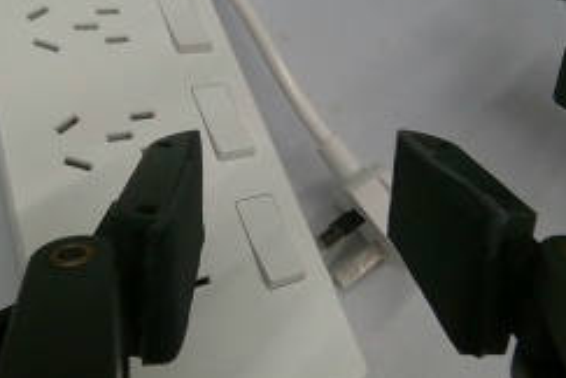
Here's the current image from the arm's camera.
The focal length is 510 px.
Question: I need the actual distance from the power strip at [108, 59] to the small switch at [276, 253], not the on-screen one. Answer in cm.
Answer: 8.5 cm

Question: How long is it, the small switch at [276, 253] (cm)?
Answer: 2.9 cm

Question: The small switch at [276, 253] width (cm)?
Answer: 1.3 cm

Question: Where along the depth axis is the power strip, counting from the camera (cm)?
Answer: 16.9 cm

